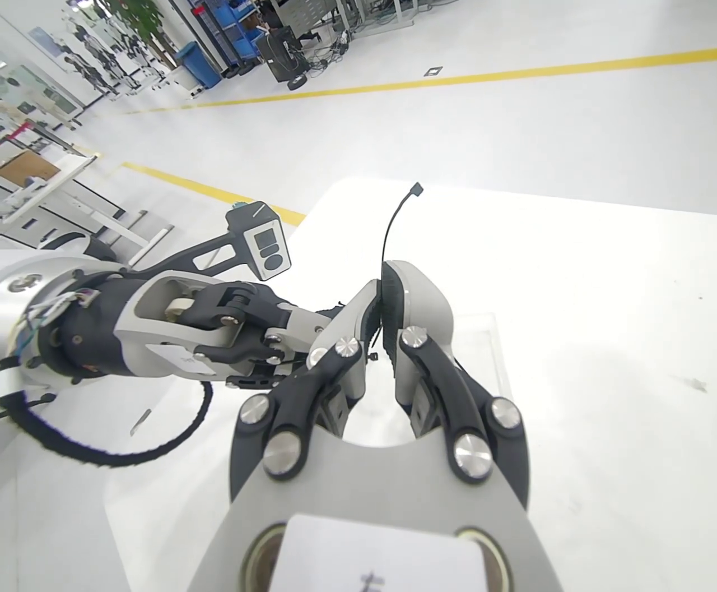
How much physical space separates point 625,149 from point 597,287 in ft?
4.27

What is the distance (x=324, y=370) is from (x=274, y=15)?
14.109ft

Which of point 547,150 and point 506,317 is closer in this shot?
point 506,317

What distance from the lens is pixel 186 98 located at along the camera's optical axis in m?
4.11

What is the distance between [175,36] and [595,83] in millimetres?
5576

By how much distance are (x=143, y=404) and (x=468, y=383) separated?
6.034 feet

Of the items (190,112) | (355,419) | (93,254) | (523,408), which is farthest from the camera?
(190,112)

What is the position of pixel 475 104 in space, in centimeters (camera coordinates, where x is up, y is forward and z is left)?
(113.1, 163.9, -62.5)

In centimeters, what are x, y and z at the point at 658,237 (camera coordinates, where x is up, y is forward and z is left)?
(4.1, 26.2, -29.2)

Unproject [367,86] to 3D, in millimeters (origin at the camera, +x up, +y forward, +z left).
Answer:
(1789, 2346, 123)

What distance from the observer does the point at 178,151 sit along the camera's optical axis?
3190 millimetres

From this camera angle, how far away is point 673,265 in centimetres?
24.5

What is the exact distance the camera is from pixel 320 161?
1.97m

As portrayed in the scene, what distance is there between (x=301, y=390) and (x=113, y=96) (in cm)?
734.8

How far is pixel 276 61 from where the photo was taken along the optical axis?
9.624 feet

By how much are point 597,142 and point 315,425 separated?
163.2 cm

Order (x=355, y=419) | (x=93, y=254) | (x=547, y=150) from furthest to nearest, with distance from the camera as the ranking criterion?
(x=93, y=254), (x=547, y=150), (x=355, y=419)

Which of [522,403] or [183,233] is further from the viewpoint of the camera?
[183,233]

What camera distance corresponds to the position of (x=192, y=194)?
2.41 m

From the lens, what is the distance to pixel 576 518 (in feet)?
0.60

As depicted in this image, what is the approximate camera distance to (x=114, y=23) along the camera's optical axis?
3.70m

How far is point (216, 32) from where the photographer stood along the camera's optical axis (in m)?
3.74

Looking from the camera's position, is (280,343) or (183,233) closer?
(280,343)
